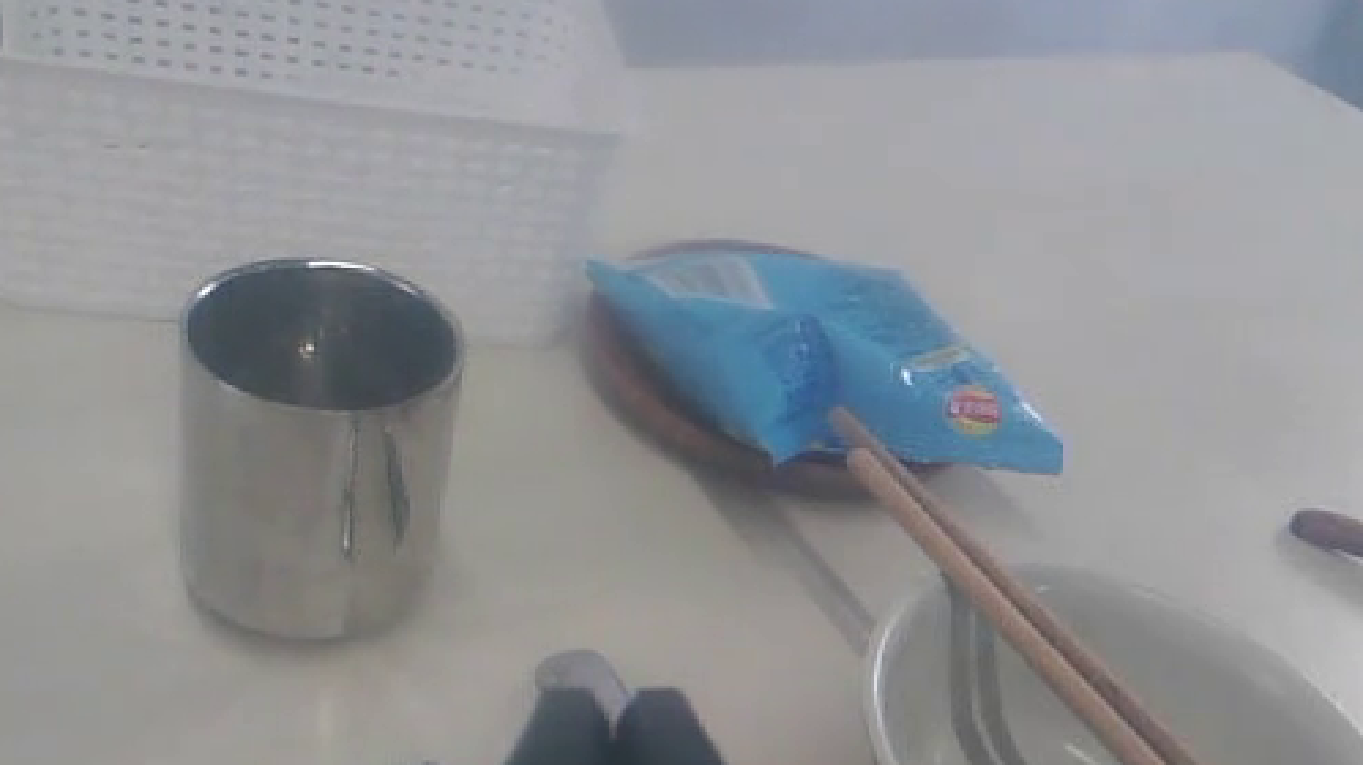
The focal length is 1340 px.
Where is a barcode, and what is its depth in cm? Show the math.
Location: (695, 277)
Edges: (655, 269), (758, 283)
Size in the image = sqrt((758 - 655)^2 + (283 - 269)^2) = 104 px
True size: about 3.6 cm
Depth = focal length * true size / size in the image = 1340 * 3.6 / 104 = 46.4 cm
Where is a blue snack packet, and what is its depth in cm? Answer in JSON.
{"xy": [774, 340], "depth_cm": 42.5}
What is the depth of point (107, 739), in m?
0.323
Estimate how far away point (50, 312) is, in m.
0.461
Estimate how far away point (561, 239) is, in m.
0.468
